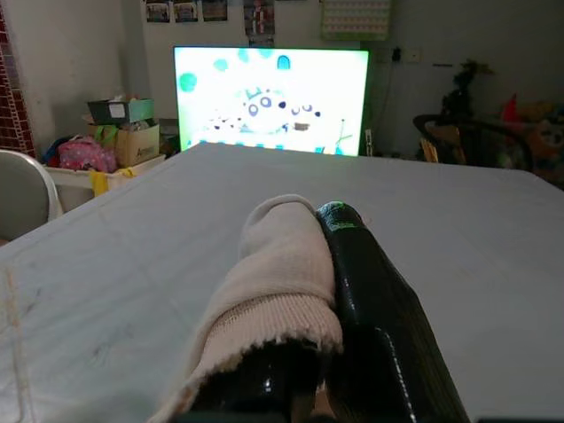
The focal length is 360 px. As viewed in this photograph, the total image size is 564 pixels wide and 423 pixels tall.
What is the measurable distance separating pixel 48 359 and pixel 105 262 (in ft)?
0.411

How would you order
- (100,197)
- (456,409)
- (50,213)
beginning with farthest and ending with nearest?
(50,213) > (100,197) > (456,409)

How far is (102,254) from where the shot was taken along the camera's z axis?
0.365 m

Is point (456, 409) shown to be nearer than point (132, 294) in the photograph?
Yes

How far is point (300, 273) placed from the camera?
63 millimetres

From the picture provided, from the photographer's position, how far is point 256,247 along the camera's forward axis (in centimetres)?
7.9

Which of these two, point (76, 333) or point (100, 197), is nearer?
point (76, 333)

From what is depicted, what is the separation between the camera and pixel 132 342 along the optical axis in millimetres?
251

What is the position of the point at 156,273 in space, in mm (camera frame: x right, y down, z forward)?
(-117, 58, 335)

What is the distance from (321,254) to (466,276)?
0.337m

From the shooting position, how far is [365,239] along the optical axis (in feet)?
0.254

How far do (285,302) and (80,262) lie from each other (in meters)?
0.351

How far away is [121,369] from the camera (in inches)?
9.01

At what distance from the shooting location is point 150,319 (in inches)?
10.82

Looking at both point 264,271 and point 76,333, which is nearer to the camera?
point 264,271

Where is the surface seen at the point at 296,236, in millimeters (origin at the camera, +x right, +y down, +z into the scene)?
(3, 5, 75)

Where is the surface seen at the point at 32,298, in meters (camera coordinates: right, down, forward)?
(-0.204, 0.071, 0.293)

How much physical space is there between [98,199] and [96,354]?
0.335 m

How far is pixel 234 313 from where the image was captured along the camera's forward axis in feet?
0.198

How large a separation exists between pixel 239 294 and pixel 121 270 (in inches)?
12.39

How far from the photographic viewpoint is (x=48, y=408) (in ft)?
0.664

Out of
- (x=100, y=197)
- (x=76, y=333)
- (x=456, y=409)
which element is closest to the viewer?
(x=456, y=409)

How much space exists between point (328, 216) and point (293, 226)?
14 millimetres
